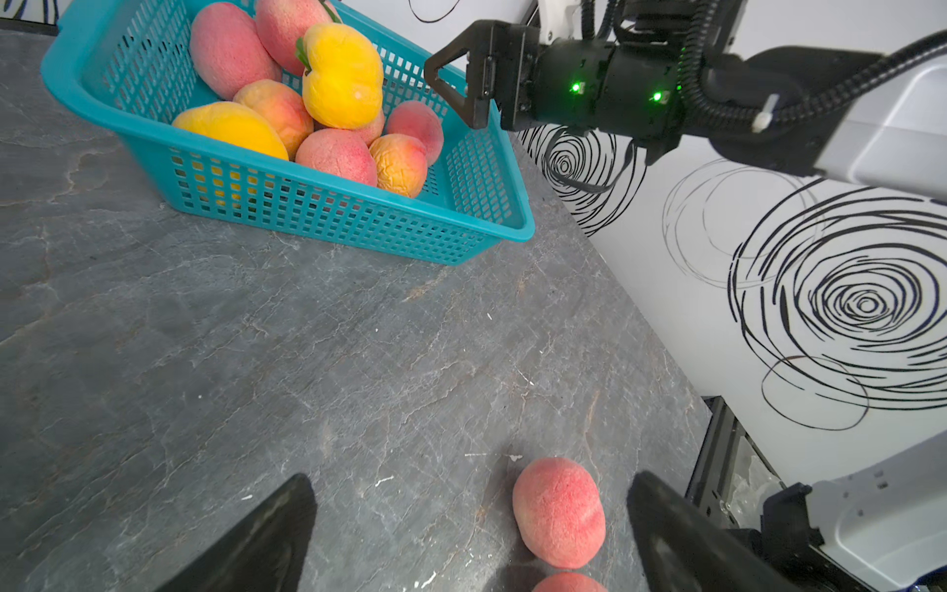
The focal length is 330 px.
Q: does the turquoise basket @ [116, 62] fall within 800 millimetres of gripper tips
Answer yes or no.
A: Yes.
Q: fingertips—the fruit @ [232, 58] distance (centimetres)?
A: About 39.6 centimetres from the fruit @ [232, 58].
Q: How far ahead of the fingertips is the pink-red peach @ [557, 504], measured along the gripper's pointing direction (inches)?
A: It's 4.1 inches.
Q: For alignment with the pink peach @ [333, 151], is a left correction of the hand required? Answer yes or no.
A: Yes.
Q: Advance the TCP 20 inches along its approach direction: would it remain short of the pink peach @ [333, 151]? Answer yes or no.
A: No.
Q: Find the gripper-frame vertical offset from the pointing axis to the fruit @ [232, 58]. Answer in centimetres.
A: In the end effector's frame, the vertical correction needed to align with the fruit @ [232, 58] is 13.6 centimetres up.
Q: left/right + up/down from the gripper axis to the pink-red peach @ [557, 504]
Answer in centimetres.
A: The in-plane displacement from the gripper axis to the pink-red peach @ [557, 504] amounts to 6.9 centimetres to the right and 16.8 centimetres down.
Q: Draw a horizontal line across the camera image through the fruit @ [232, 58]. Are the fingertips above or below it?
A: The fingertips appear below the fruit @ [232, 58] in the camera image.
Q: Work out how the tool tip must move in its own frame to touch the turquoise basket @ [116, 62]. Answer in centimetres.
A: It's 22.8 centimetres to the left, 12.0 centimetres up and 19.3 centimetres forward.
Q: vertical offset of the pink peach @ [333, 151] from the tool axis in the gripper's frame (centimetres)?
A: In the end effector's frame, the vertical correction needed to align with the pink peach @ [333, 151] is 6.5 centimetres up.
